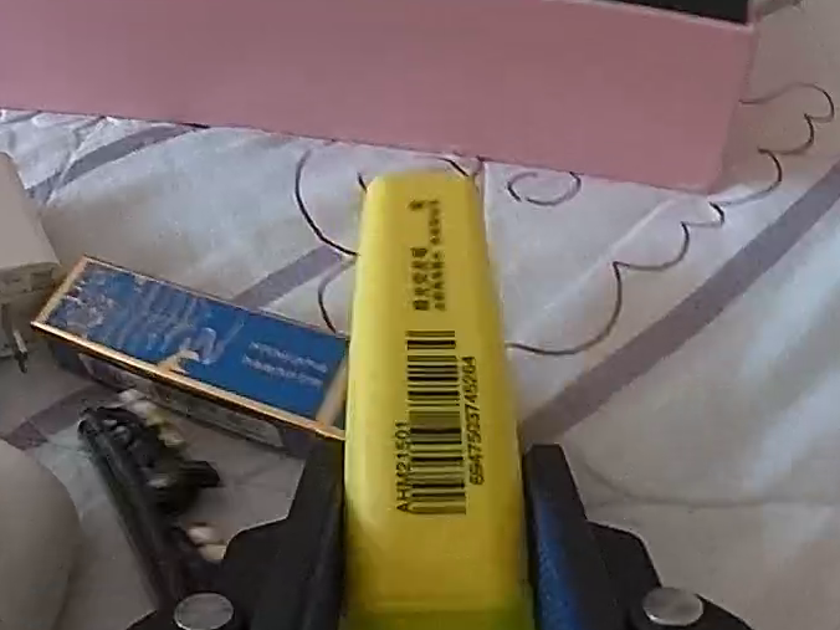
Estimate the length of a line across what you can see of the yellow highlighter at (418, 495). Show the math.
Real size ≈ 2.3 cm
Endpoints: (344, 495), (522, 495)
Size in the image = 522 − 344 = 178 px
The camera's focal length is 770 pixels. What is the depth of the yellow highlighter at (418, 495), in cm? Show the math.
Distance = focal length × real size / size in the image = 770 × 2.3 / 178 = 9.9 cm
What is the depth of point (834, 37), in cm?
21.6
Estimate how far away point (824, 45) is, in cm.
21.3
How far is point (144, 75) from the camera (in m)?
0.18
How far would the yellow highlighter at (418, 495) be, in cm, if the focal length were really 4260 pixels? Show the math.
Distance = focal length × real size / size in the image = 4260 × 2.3 / 178 = 55.0 cm
